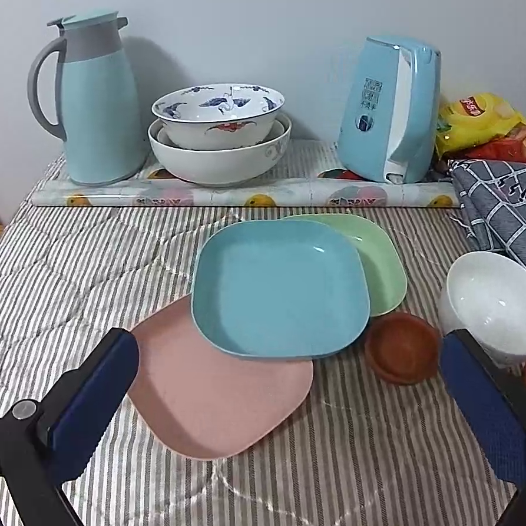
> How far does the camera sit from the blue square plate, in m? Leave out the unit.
0.32
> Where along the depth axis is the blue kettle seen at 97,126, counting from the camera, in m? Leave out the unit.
0.42
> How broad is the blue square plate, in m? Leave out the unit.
0.14
